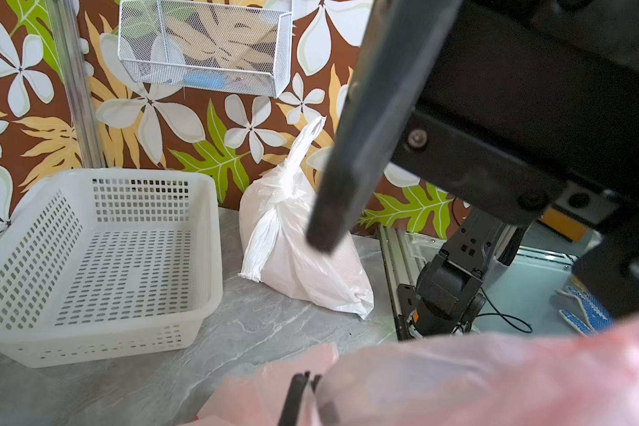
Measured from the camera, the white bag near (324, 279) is 19 inches away.
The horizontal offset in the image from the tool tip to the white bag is 1 inch right.
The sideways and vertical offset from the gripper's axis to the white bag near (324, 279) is 1 inch to the right and 8 inches down.
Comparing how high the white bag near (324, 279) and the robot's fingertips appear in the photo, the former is higher.
